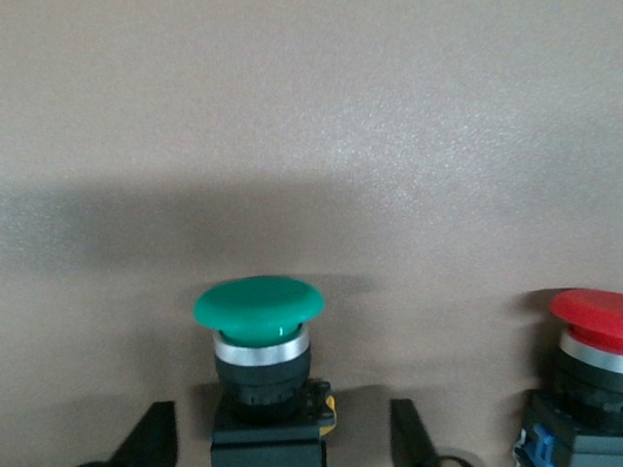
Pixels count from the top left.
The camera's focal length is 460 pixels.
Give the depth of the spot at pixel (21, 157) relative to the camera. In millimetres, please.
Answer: 145 mm
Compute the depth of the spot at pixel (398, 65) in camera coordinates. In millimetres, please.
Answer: 145 mm
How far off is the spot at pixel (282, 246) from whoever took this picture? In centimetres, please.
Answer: 15.0 cm
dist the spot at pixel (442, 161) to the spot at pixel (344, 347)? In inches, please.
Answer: 2.8 in
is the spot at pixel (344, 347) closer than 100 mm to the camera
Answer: no
